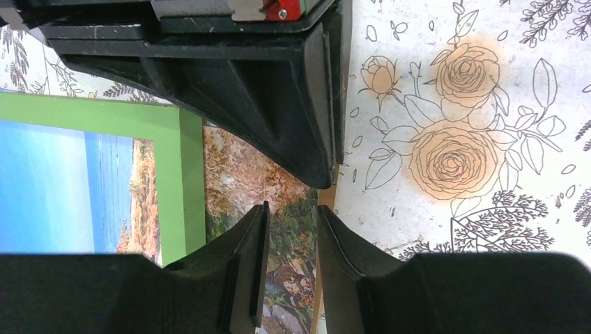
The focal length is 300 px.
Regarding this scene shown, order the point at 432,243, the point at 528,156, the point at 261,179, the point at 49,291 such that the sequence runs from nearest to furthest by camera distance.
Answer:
the point at 49,291, the point at 528,156, the point at 432,243, the point at 261,179

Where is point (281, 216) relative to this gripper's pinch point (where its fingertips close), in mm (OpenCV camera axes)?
(-7, 9, 32)

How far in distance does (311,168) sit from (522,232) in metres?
0.107

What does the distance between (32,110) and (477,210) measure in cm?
29.9

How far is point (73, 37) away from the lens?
100 millimetres

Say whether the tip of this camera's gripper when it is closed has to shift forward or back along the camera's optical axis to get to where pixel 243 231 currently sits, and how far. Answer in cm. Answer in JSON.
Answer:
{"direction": "back", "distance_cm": 4.7}

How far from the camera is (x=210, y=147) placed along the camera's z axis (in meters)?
0.191

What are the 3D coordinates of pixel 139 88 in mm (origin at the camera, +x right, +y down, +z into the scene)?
(-60, -31, 112)

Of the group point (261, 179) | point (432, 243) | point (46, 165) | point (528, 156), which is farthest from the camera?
point (46, 165)

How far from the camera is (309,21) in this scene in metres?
0.080

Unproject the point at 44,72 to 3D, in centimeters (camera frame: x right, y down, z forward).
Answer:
(-20.5, -7.9, 24.1)

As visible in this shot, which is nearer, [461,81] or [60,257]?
[60,257]

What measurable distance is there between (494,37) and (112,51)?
0.154m

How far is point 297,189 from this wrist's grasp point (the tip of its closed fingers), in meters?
0.027

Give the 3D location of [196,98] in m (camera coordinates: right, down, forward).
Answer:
(-0.040, -0.029, 0.119)

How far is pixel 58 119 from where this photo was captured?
20.8 cm

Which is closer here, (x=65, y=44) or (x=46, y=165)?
(x=65, y=44)

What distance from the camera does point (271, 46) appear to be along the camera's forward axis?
80 millimetres

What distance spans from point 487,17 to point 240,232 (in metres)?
0.139

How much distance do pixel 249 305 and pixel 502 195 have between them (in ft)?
0.422

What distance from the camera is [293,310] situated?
0.194m

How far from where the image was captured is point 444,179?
150 mm

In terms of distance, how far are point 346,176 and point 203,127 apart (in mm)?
95

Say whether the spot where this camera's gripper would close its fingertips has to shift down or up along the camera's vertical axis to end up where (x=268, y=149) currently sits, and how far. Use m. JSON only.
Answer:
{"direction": "up", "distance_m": 0.028}

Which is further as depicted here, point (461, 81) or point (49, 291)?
point (461, 81)

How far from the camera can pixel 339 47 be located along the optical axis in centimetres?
11.7

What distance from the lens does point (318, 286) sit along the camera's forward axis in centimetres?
18.3
